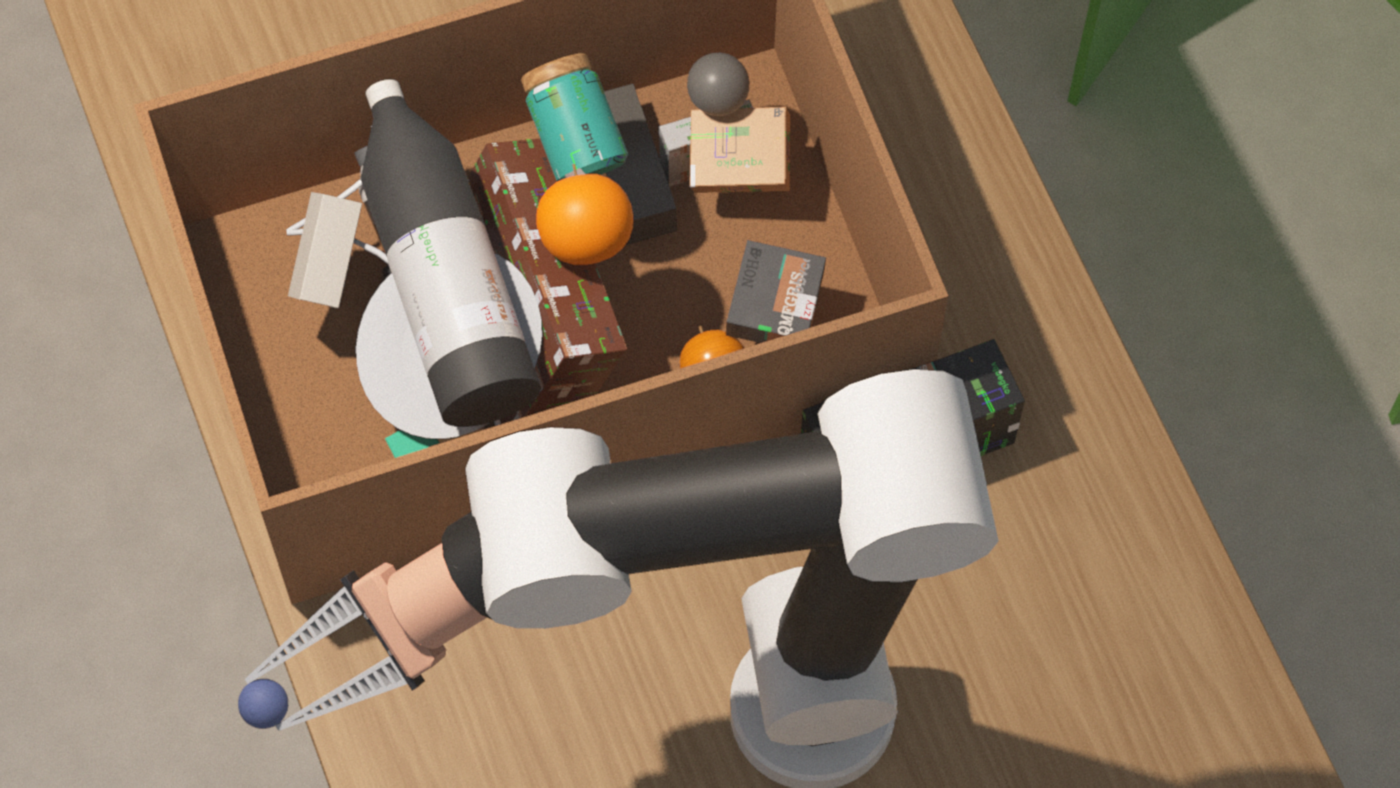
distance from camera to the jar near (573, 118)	8.9 ft
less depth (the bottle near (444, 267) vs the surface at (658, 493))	the surface at (658, 493)
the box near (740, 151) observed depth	9.3 ft
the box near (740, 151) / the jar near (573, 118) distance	0.6 ft
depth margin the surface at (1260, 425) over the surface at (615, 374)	3.2 ft
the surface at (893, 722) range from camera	8.8 ft
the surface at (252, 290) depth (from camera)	9.5 ft
